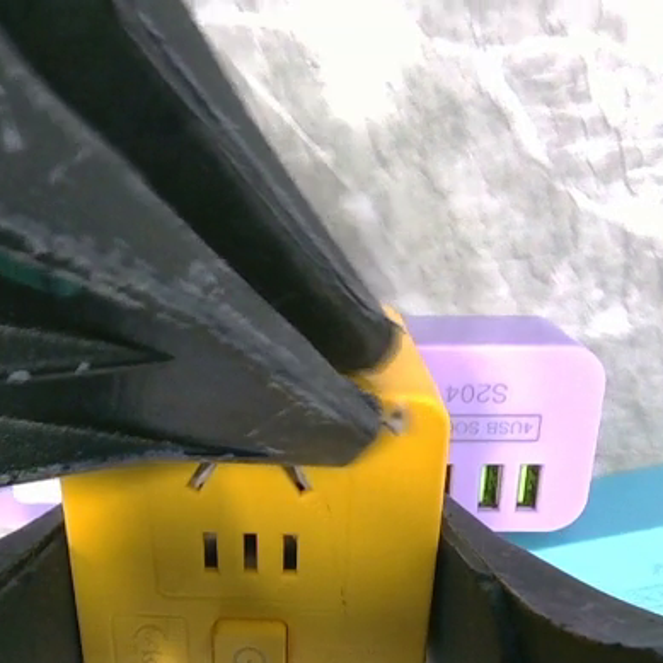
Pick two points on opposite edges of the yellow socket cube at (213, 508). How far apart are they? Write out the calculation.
Real size: about 5.8 cm
Edges: (63, 508), (442, 508)
Apparent size = 442 - 63 = 379 px
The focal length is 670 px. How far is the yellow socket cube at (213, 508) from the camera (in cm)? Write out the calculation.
Distance from the camera = focal length * real size / apparent size = 670 * 5.8 / 379 = 10.3 cm
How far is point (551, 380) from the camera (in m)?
0.154
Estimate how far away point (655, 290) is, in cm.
17.7
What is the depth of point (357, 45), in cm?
16.0
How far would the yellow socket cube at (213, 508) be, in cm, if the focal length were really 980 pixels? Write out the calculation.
Distance from the camera = focal length * real size / apparent size = 980 * 5.8 / 379 = 15.0 cm
